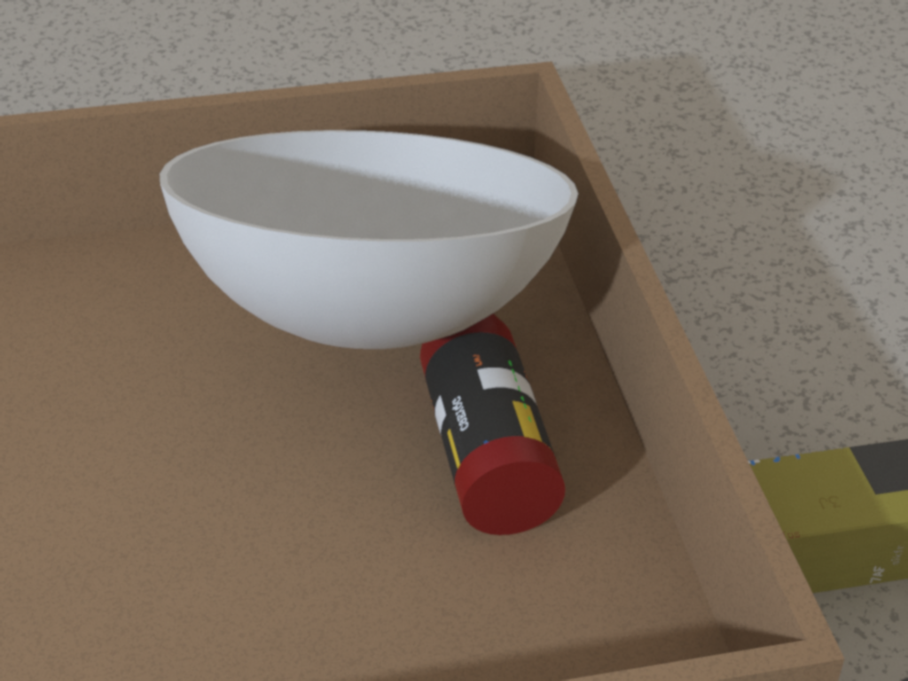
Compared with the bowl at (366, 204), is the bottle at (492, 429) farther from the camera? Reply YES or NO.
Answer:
NO
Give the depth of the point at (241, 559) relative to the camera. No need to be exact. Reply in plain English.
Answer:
I'd estimate 62 centimetres.
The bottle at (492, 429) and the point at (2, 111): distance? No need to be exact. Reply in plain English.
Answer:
Somewhere around 43 centimetres.
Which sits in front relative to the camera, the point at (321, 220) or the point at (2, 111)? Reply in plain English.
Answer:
Closer: the point at (321, 220)
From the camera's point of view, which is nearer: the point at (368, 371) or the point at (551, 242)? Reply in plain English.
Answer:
It looks like the point at (551, 242) is nearer.
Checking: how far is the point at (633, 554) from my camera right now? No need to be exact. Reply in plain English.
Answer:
The depth is 63 centimetres.
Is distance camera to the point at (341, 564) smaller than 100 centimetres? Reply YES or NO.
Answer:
YES
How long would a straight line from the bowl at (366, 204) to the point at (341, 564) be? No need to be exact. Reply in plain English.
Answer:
Straight line: 19 centimetres.
